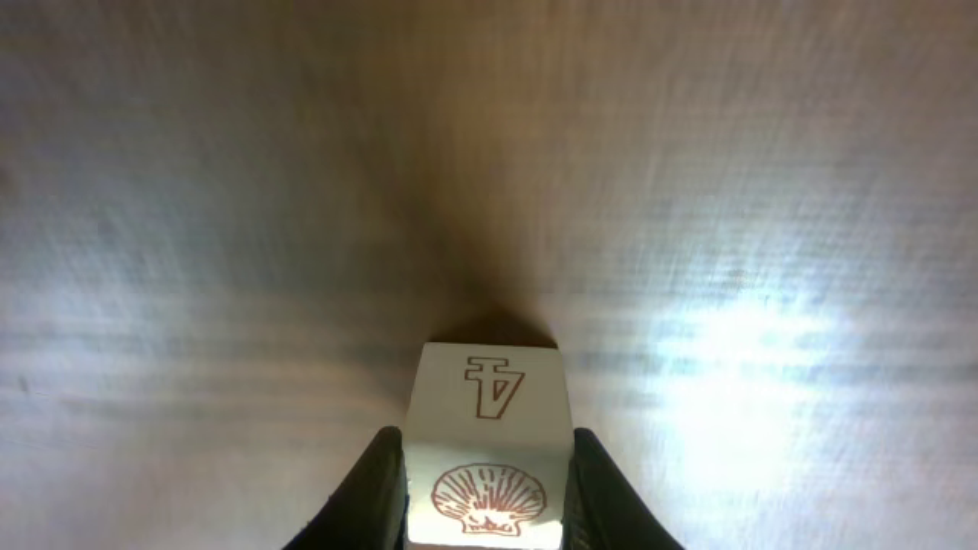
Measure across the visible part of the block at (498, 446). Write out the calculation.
Actual size ≈ 2.8 cm
Opposite edges: (404, 446), (572, 446)
Apparent size = 572 - 404 = 168 px
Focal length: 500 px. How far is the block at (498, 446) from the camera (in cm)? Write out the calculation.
Distance from the camera = focal length * actual size / apparent size = 500 * 2.8 / 168 = 8.3 cm
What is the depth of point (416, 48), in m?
0.082
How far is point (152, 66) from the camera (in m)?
0.085
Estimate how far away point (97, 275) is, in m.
0.106
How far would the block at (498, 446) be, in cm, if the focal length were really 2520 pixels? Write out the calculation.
Distance from the camera = focal length * actual size / apparent size = 2520 * 2.8 / 168 = 42.0 cm
